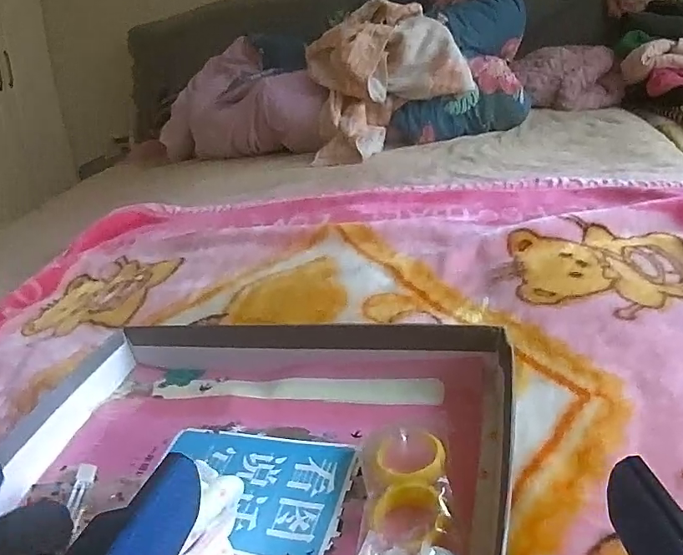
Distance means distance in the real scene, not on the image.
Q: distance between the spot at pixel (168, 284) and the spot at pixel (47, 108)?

2.70 m.

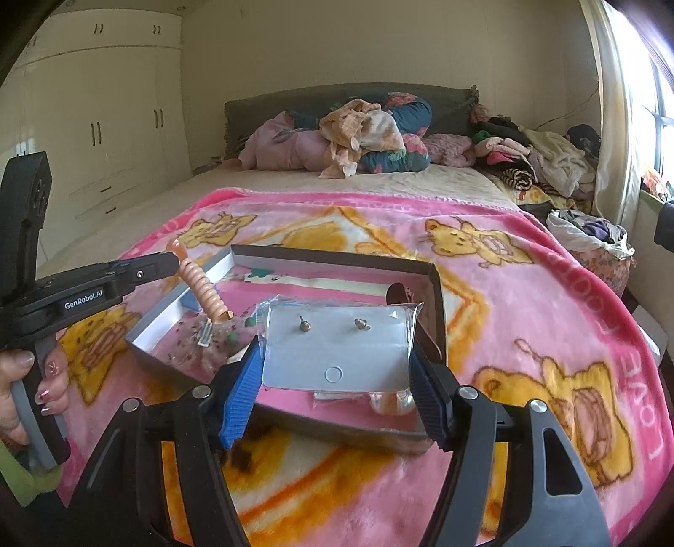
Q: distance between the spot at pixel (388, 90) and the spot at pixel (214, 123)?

1.79 m.

